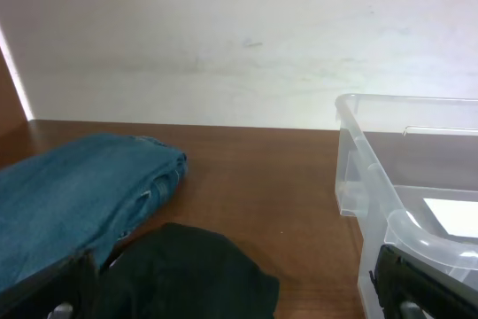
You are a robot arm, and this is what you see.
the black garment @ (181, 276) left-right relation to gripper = left
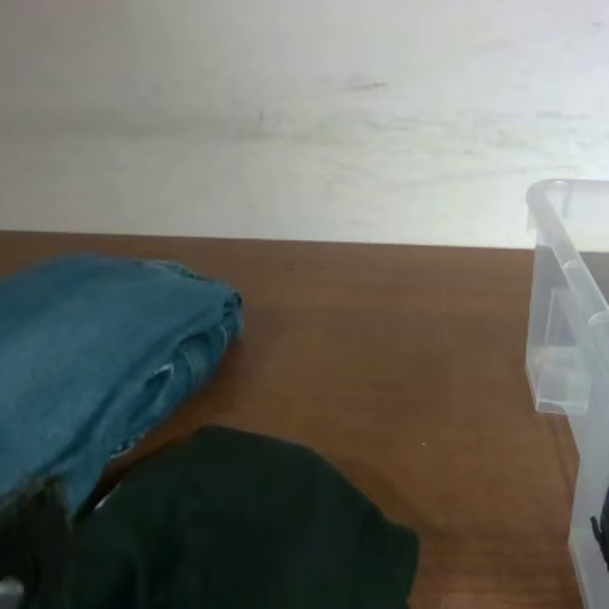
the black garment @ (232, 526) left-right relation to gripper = left
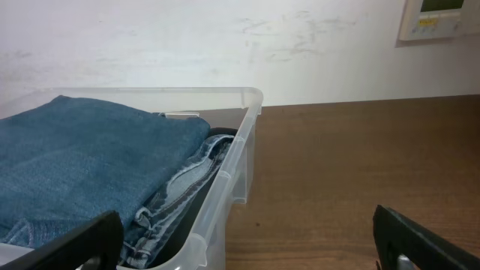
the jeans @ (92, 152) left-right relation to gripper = left
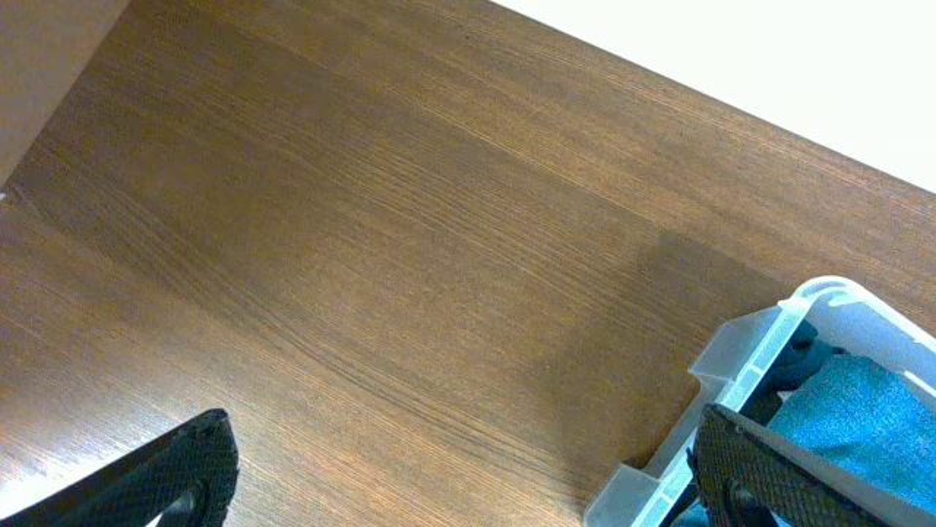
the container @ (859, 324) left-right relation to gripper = right
